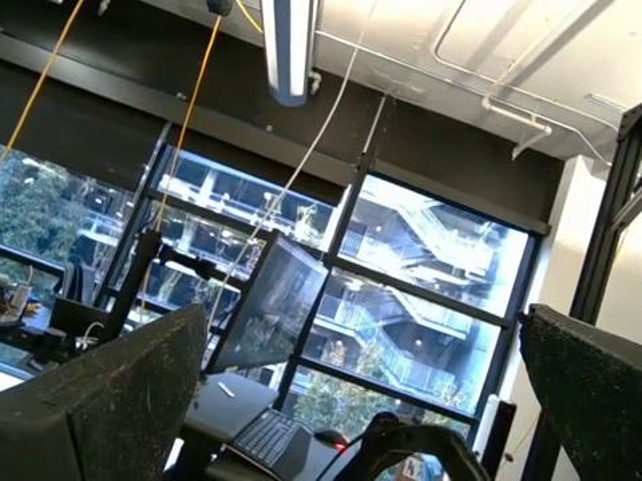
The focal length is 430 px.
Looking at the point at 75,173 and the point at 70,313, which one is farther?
the point at 75,173

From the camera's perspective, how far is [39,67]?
328.2 cm

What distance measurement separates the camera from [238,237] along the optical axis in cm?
342.7

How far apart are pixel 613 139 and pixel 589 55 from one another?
0.876 m

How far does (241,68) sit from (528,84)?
2.110 meters

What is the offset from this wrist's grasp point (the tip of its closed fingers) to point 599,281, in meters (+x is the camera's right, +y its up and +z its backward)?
(0.472, -0.050, -0.634)

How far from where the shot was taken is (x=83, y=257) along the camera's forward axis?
3333mm

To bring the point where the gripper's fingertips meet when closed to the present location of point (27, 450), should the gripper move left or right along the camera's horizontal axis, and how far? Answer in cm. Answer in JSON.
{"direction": "left", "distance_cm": 4.5}

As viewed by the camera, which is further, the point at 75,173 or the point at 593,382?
the point at 75,173

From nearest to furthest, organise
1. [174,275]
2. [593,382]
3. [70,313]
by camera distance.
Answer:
1. [593,382]
2. [70,313]
3. [174,275]

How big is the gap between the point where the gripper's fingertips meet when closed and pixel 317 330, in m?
3.385

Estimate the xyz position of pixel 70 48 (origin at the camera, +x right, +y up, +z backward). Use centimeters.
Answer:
(-195.4, 149.5, -334.3)

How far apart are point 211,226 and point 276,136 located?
2.832 feet

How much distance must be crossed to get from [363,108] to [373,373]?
2122 mm

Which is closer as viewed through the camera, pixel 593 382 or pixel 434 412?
pixel 593 382

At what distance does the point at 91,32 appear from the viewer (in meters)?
3.370

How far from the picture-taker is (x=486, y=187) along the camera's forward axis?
3.502 metres

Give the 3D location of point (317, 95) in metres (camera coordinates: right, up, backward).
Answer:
(-0.027, 1.151, -3.445)

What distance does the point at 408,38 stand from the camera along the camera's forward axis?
9.357 feet

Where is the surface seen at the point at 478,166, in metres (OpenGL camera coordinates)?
(1.273, 0.601, -3.515)

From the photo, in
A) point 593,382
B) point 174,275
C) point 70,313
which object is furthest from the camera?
point 174,275

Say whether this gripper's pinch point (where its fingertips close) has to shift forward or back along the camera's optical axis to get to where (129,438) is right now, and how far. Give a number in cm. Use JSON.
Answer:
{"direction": "back", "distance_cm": 3.6}

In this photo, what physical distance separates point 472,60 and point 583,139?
1.077 metres

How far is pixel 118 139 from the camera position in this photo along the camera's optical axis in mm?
3367

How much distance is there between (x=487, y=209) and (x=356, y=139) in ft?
3.907

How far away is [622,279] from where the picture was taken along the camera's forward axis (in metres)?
3.058

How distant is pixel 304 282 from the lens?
134.5 cm
